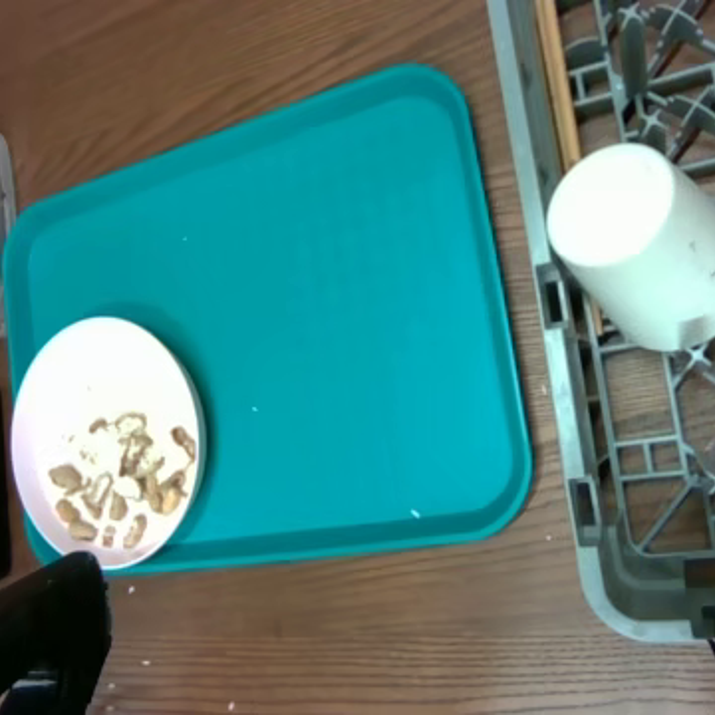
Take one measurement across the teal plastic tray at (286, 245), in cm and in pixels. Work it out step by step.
Real size ≈ 30.4 cm
Opposite edges: (220, 134), (298, 559)
Size in pixels = √((298 − 220)² + (559 − 134)²) = 432 px
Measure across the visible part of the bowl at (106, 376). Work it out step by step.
Real size ≈ 18.4 cm
Opposite edges: (109, 318), (109, 569)
Size in pixels = 569 − 318 = 251 px
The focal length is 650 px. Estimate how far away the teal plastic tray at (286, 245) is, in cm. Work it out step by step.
Depth = focal length × real size ÷ size in pixels = 650 × 30.4 ÷ 432 = 45.7 cm
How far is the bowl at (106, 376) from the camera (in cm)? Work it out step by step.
Depth = focal length × real size ÷ size in pixels = 650 × 18.4 ÷ 251 = 47.6 cm
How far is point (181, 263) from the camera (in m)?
0.484
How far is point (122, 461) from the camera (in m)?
0.472
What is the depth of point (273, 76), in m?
0.469
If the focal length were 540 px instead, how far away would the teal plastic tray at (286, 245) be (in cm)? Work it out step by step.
Depth = focal length × real size ÷ size in pixels = 540 × 30.4 ÷ 432 = 38.0 cm
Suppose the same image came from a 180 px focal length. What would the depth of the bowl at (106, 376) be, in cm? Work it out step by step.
Depth = focal length × real size ÷ size in pixels = 180 × 18.4 ÷ 251 = 13.2 cm
